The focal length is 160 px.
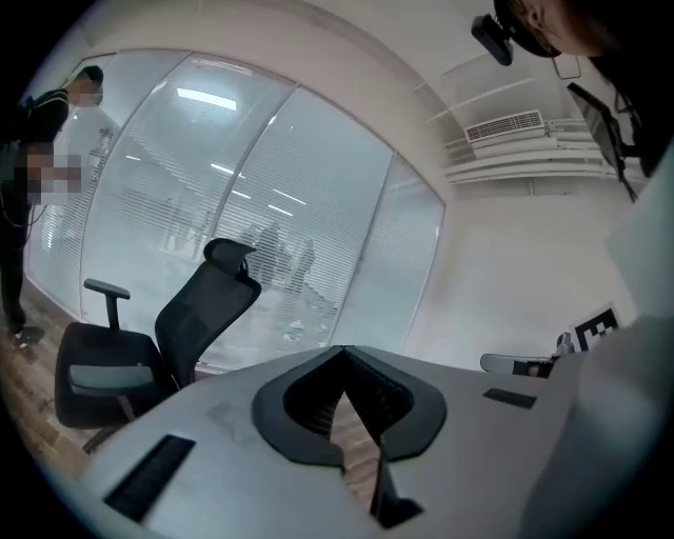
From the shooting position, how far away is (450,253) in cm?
192.7

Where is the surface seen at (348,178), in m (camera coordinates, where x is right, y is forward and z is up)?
(0.069, 1.156, 0.718)

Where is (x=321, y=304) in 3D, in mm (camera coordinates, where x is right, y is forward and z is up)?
(-138, 1225, -282)

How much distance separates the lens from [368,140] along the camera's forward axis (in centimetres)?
117.5

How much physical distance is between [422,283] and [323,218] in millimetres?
1424

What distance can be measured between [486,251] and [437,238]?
63.7 centimetres

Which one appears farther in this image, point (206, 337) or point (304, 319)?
point (304, 319)

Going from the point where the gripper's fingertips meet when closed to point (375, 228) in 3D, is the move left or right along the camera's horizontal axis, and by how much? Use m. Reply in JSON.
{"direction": "right", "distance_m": 0.307}

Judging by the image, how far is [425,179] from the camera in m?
1.567

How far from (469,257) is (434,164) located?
4.116 ft

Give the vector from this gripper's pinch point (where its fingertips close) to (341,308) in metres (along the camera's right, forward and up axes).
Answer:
(0.012, 1.207, -0.285)

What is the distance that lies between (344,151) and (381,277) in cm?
114.7

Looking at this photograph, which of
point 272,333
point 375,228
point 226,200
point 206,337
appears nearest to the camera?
point 206,337

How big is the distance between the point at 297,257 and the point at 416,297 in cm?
146.3

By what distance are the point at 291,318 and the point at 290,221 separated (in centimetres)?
69.8

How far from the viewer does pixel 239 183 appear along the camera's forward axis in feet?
2.733

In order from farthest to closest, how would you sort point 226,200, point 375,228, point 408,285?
1. point 408,285
2. point 375,228
3. point 226,200

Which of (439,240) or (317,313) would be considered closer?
(317,313)

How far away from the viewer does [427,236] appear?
1.708 metres

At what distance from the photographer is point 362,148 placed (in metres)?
1.169

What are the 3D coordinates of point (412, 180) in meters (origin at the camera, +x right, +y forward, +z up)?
(0.776, 1.479, 0.944)

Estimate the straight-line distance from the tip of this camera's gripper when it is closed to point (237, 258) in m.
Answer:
0.701

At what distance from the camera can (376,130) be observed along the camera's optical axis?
1185 mm

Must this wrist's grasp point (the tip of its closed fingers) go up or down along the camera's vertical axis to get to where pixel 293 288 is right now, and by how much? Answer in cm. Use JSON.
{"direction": "down", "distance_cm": 9.0}

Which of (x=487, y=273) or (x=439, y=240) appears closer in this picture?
(x=487, y=273)

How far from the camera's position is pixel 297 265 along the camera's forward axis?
1.091 m

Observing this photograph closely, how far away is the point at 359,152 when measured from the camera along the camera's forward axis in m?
1.161
